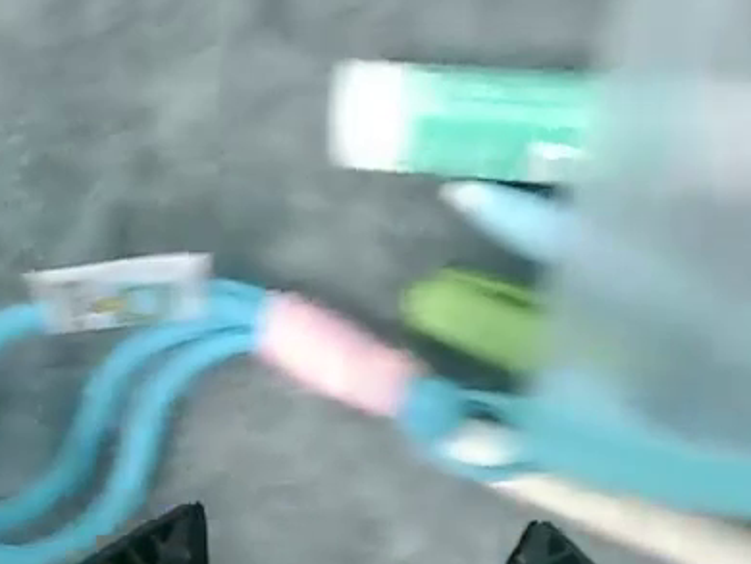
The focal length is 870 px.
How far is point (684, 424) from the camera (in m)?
0.167
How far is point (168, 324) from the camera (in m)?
0.188
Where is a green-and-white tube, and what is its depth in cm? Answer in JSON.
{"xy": [463, 118], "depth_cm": 16.7}
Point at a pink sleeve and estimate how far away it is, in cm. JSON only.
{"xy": [330, 353], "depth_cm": 17.7}
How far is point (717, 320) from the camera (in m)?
0.164
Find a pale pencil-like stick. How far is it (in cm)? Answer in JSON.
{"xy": [674, 532], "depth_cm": 17.0}
